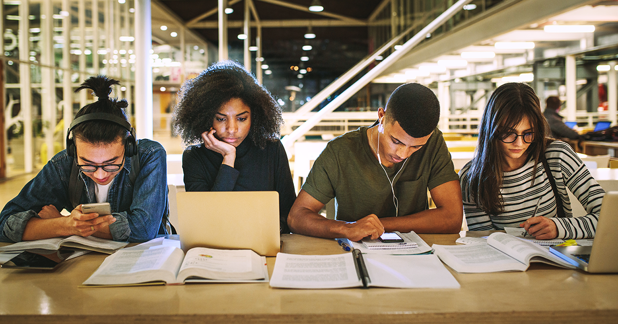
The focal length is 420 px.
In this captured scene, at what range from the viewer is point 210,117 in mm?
1951

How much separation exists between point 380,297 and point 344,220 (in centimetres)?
84

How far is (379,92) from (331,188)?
13067 millimetres

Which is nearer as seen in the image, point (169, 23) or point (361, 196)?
point (361, 196)

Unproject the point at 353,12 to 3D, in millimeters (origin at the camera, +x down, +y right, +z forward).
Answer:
(-5428, 1633, 15156)

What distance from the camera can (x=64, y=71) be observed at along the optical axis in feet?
27.4

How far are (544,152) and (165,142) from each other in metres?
13.1

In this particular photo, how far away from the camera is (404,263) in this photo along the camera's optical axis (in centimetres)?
119

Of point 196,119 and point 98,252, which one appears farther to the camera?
point 196,119

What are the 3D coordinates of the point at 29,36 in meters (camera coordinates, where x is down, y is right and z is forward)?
(-2.16, -4.82, 7.18)

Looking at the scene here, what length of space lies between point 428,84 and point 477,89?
190 cm

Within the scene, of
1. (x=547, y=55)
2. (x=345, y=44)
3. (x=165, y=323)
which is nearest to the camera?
(x=165, y=323)

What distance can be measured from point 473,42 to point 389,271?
694 centimetres

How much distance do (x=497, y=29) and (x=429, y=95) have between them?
562 cm

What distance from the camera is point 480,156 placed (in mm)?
1782

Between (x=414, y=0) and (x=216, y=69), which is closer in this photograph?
(x=216, y=69)

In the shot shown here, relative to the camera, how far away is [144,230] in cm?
148

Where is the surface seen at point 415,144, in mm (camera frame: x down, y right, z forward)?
(-65, 396, 1544)

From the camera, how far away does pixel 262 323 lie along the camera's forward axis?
90 centimetres

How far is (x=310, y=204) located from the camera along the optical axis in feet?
5.52

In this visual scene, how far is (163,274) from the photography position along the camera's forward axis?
1.09m

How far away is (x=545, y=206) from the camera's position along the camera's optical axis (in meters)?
1.76

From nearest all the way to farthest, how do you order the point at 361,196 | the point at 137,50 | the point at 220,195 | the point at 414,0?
1. the point at 220,195
2. the point at 361,196
3. the point at 137,50
4. the point at 414,0
